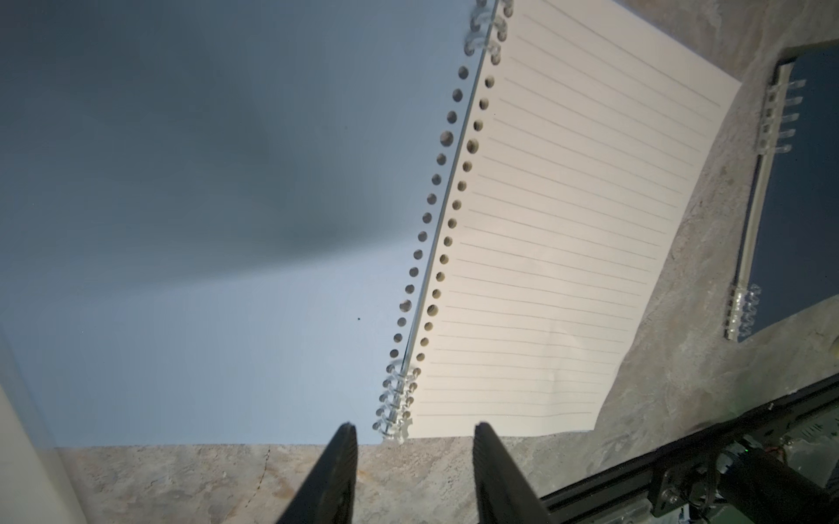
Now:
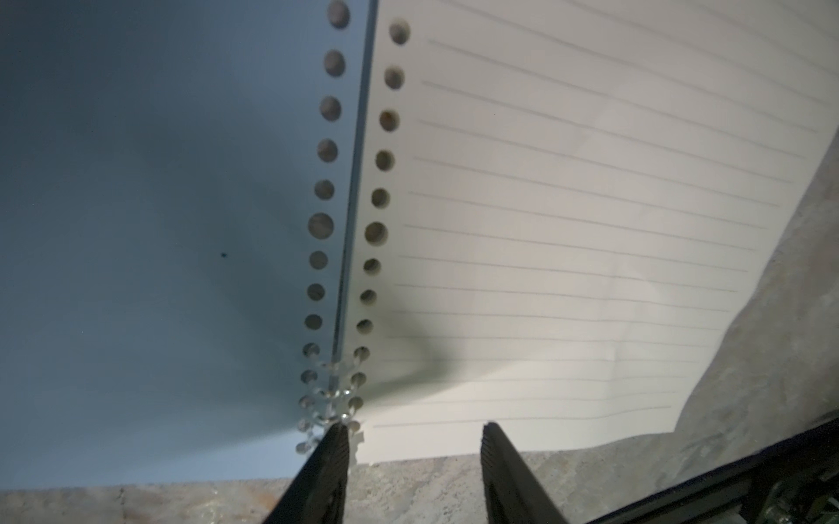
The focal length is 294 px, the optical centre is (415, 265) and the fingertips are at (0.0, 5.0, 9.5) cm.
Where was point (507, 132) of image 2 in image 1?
[497, 263]
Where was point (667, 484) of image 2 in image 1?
[594, 471]
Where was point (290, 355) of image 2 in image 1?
[379, 371]
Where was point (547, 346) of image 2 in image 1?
[515, 370]
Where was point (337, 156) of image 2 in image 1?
[417, 274]
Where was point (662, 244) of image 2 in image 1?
[578, 315]
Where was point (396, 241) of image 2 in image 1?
[441, 314]
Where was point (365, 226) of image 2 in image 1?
[427, 306]
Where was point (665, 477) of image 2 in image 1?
[592, 465]
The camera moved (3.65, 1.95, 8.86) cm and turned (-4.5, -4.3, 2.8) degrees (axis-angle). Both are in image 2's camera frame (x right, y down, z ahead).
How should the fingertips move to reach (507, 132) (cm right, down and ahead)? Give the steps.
Match in image 1: (497, 263)
Lens distortion: small
With the camera's turn undone = (497, 263) rotated by (4.5, 4.3, -2.8) degrees = (521, 235)
Disparity in y = 235 - 132 = 103 px
Pixels from centre = 235 - 265 = -30 px
Depth = (focal length * move down - pixels from centre * move ahead) / disparity = (294 * 1.95 - (-30) * 8.86) / 103 = (573.3 - (-265.8)) / 103 = 839.1 / 103 = 8.1 cm
Right of the camera ≈ 2.6 cm
Down from the camera ≈ -3.5 cm
Offset = (right, down, depth) - fingertips = (2.6, -3.5, 8.1) - (0.0, 5.0, 9.5) = (2.6, -8.5, -1.4) cm
Would closing now pinch that exact spot? no
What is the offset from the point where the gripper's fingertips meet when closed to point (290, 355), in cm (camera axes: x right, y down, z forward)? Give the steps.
Match in image 1: (379, 371)
Lens distortion: small
With the camera's turn undone = (379, 371) rotated by (4.5, 4.3, -2.8) degrees = (406, 346)
Disparity in x = 406 - 290 = 116 px
Pixels from centre = 406 - 415 = -9 px
Depth = (focal length * move right - pixels from centre * move ahead) / disparity = (294 * 3.65 - (-9) * 8.86) / 116 = (1073.1 - (-79.74)) / 116 = 1152.84 / 116 = 9.9 cm
Right of the camera ≈ -4.2 cm
Down from the camera ≈ 2.8 cm
Offset = (right, down, depth) - fingertips = (-4.2, 2.8, 9.9) - (0.0, 5.0, 9.5) = (-4.2, -2.2, 0.4) cm
Would closing now pinch that exact spot? no
